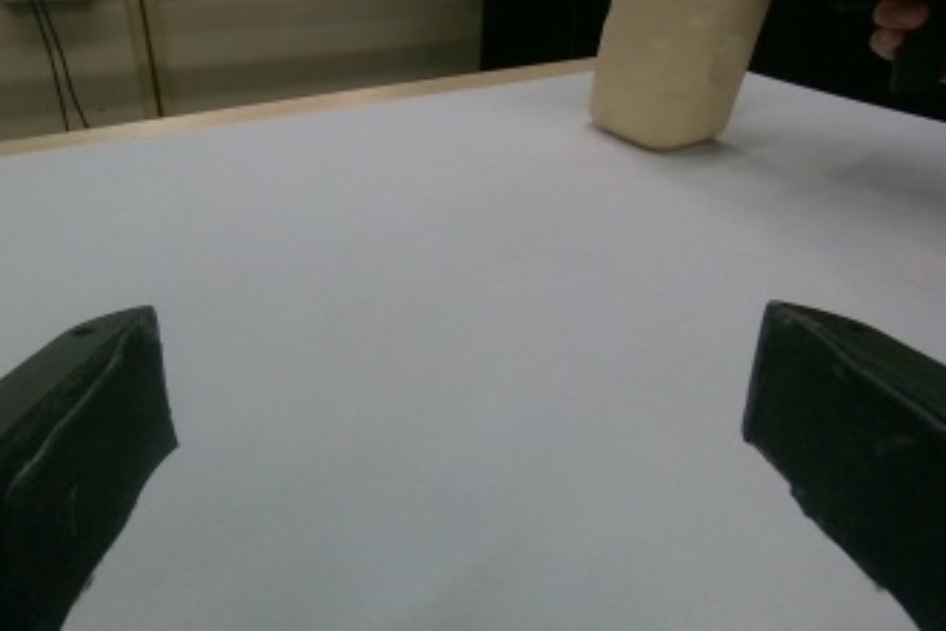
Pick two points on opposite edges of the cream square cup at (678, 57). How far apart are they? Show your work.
True size ≈ 9.9 cm
Endpoints: (600, 40), (745, 73)
Size in pixels = √((745 − 600)² + (73 − 40)²) = 149 px
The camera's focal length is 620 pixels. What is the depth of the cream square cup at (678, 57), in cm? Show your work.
Depth = focal length × true size / size in pixels = 620 × 9.9 / 149 = 41.2 cm
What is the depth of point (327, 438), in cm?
20.6
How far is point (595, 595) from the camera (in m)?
0.165
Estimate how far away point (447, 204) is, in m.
0.354
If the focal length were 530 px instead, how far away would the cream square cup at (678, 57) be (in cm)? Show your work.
Depth = focal length × true size / size in pixels = 530 × 9.9 / 149 = 35.2 cm
